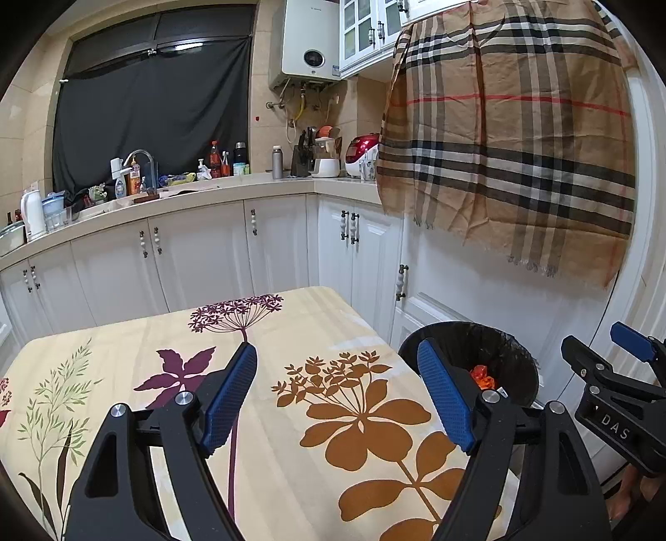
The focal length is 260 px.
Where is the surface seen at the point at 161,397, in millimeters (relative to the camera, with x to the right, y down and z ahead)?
(-210, 142, 229)

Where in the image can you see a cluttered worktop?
(179, 187)

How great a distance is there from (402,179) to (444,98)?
25.2 centimetres

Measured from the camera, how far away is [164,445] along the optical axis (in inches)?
1.89

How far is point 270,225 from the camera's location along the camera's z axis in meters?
1.135

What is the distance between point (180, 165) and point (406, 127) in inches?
55.43

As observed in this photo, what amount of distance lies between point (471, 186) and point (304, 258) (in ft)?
3.154

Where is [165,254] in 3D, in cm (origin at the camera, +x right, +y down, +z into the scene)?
(-74.8, -10.7, 93.0)

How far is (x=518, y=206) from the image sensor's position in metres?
0.365

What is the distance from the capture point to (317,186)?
112.1cm

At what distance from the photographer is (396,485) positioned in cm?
15.9

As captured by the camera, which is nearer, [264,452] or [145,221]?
[264,452]

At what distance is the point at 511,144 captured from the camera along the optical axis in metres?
0.334

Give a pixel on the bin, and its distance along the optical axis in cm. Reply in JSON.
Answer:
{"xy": [499, 345], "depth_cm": 45.4}

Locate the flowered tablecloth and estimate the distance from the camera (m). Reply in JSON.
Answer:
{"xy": [291, 416], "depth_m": 0.231}

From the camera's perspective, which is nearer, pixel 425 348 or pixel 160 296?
pixel 425 348

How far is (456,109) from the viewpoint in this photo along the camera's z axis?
16.07 inches

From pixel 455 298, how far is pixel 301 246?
82.9cm

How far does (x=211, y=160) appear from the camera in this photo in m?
1.373

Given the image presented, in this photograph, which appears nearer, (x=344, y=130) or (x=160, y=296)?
(x=160, y=296)
